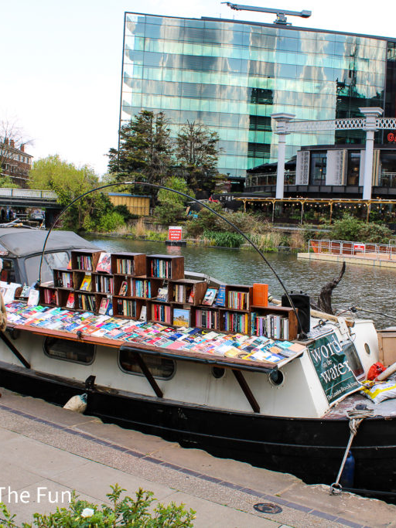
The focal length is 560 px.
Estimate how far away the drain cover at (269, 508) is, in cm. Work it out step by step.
Edge pixels: (253, 506), (282, 509)
Real size ≈ 30.4 cm
Size in the image = √((282 − 253)² + (509 − 506)²) = 29 px
Depth = focal length × real size ÷ size in the image = 560 × 30.4 ÷ 29 = 587.0 cm
